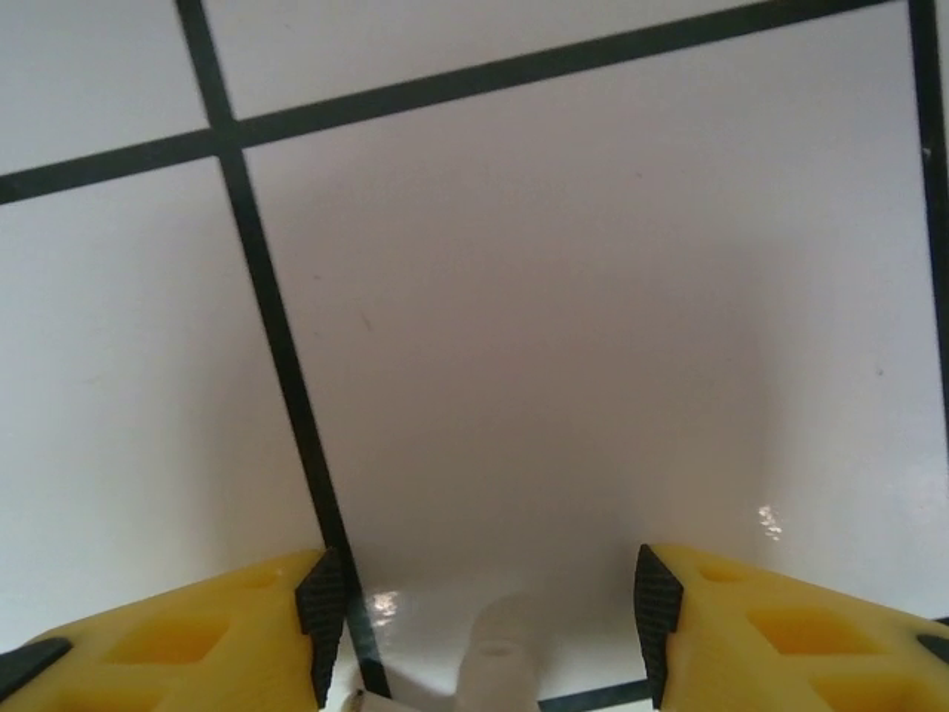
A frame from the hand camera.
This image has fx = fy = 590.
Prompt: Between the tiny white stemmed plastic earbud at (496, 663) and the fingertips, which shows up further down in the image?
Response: the tiny white stemmed plastic earbud at (496, 663)

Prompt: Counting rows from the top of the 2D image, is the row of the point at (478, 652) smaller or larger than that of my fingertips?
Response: larger

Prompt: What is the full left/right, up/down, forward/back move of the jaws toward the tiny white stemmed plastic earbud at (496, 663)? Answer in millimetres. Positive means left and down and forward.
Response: (-2, +14, -5)

